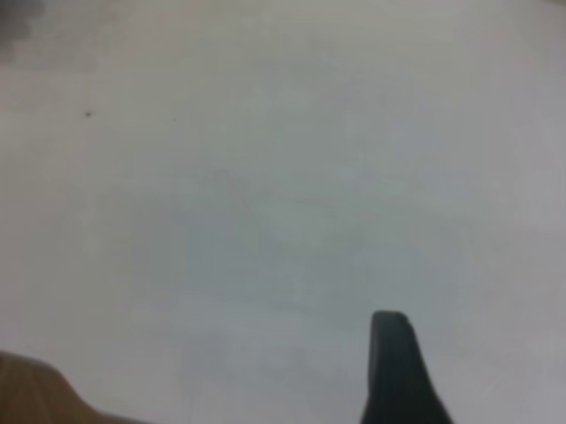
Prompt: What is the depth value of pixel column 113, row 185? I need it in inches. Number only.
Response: 19.9

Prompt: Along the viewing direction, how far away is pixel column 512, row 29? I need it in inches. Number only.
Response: 25.6

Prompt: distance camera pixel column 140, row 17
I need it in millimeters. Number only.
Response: 628

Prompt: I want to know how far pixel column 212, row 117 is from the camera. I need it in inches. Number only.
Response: 21.9

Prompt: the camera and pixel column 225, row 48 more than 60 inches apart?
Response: no

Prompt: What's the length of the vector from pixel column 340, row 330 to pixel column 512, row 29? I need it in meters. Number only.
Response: 0.444

